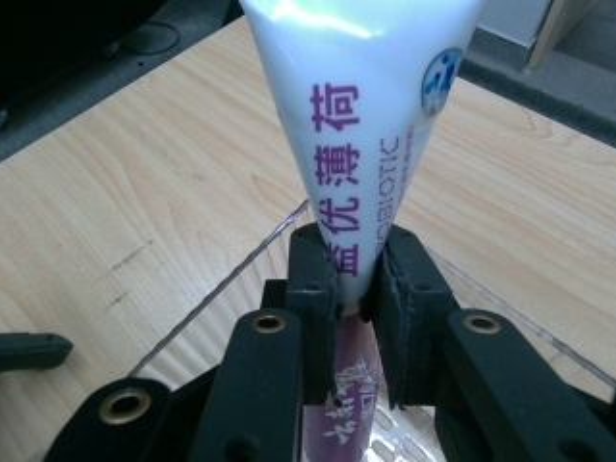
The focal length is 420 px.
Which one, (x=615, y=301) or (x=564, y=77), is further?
(x=564, y=77)

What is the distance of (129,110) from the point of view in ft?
1.120

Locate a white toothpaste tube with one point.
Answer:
[359, 145]

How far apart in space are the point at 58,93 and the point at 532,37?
4.703 feet

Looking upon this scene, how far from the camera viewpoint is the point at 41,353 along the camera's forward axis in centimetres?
21.3

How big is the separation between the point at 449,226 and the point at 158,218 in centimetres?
18.9

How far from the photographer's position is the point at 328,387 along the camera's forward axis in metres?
0.080

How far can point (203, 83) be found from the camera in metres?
0.354

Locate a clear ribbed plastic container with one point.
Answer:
[224,289]

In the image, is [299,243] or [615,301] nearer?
[299,243]

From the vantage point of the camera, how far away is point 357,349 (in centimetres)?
10.0

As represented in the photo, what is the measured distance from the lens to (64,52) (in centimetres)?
122.1

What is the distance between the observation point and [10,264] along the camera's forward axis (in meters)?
0.267

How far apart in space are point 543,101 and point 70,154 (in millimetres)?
1239

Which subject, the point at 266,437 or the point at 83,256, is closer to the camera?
the point at 266,437

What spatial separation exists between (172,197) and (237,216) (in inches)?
1.99

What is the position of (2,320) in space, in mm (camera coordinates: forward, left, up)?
(247, 179, -53)

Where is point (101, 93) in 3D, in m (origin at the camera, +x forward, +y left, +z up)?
(1.306, 0.645, 0.429)

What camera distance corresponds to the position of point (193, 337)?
234 mm
